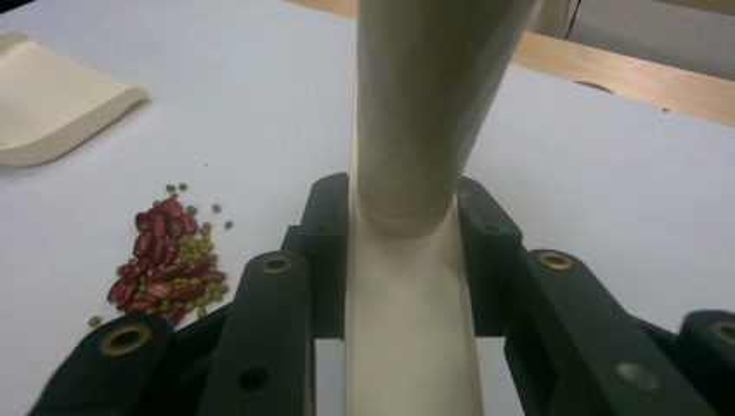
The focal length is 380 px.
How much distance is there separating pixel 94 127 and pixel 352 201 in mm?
259

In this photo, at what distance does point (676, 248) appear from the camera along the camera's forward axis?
0.20m

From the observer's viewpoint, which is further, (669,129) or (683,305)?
(669,129)

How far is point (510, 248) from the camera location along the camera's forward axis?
0.08m

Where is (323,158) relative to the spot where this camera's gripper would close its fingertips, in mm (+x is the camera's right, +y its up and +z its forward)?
(-37, 38, 133)

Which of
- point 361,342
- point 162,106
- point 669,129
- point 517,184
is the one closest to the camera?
point 361,342

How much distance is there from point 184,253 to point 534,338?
0.18m

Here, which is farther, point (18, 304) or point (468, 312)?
point (18, 304)

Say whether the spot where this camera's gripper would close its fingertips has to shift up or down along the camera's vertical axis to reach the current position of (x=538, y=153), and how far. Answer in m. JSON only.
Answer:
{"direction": "up", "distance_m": 0.042}

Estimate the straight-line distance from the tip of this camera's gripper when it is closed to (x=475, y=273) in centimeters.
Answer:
3.4

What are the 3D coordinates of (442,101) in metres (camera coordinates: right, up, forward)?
(0.012, 0.017, 0.062)

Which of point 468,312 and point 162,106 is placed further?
point 162,106

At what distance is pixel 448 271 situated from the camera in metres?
0.09

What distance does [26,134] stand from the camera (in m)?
0.27

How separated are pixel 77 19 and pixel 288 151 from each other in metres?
0.32

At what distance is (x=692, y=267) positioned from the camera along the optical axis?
0.621 feet

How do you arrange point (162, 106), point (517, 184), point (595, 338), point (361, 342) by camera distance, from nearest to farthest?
point (595, 338) → point (361, 342) → point (517, 184) → point (162, 106)

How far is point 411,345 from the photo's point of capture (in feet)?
0.25

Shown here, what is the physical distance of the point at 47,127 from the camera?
27.4 centimetres

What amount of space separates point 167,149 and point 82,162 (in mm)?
56

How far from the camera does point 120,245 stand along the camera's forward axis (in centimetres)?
20.8

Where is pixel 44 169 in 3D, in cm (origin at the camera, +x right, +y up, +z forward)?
(-21.4, 2.6, 24.8)

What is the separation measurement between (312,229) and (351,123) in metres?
0.19

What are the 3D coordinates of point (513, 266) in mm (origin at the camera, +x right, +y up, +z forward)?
(32, -13, 81)

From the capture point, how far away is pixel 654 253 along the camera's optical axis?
0.20 m

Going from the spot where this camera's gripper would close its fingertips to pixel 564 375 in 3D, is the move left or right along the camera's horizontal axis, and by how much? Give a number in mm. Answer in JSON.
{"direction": "right", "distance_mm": 21}

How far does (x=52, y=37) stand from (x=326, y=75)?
0.934ft
